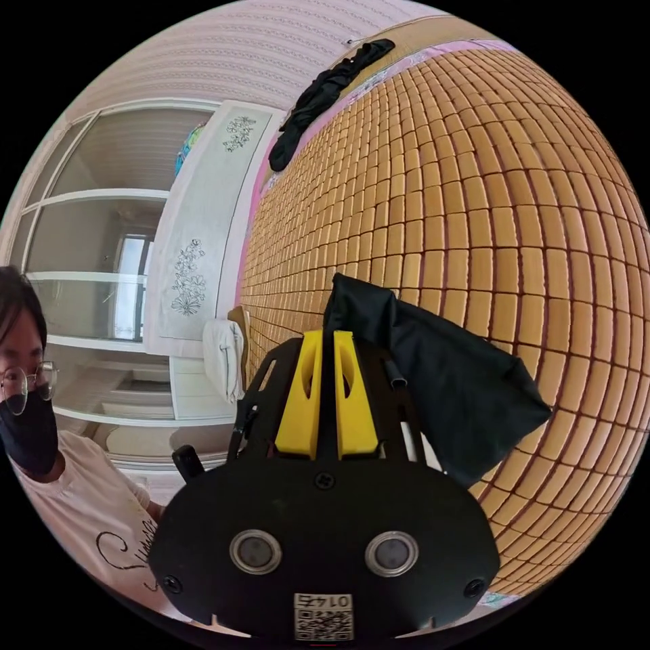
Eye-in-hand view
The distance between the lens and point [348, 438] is 0.06 m.
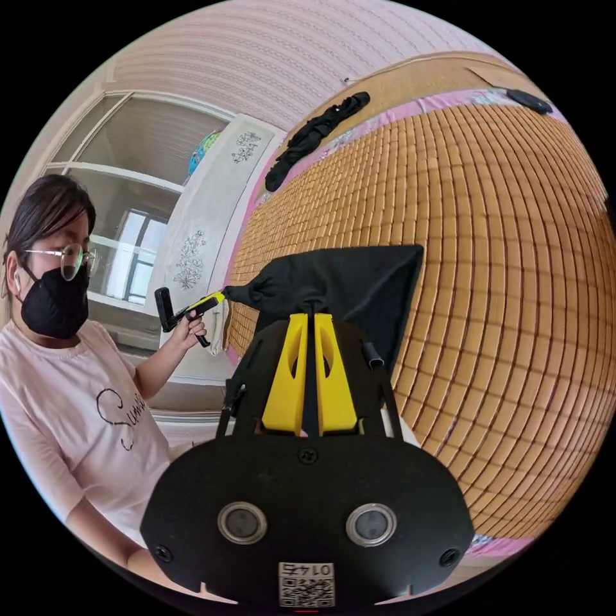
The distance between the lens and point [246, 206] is 1.19 m.
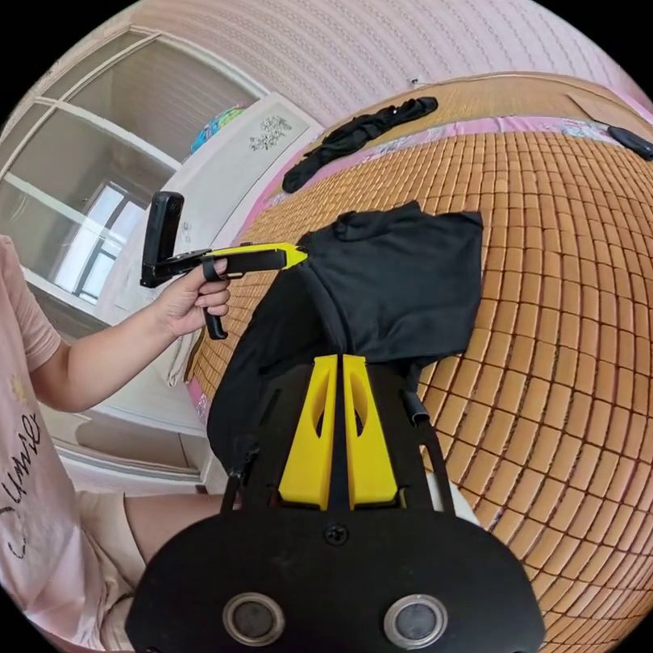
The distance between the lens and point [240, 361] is 0.48 m.
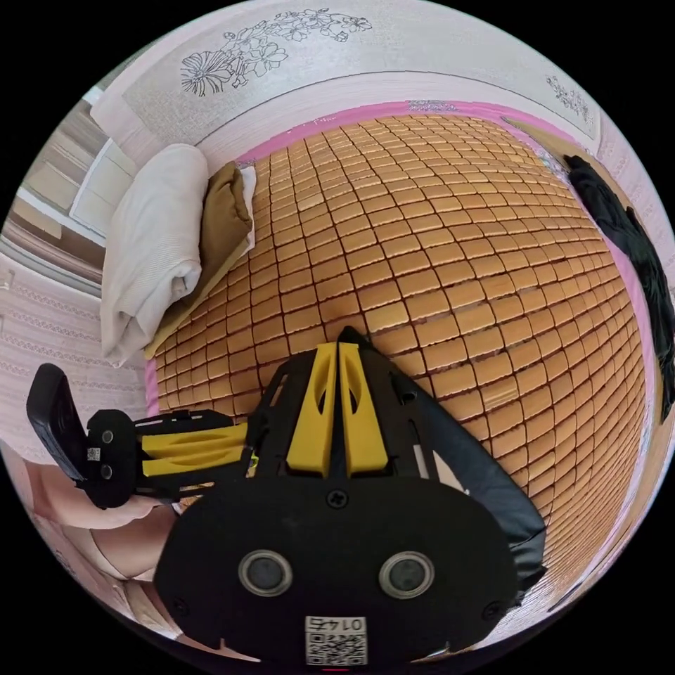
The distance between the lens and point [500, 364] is 0.11 m.
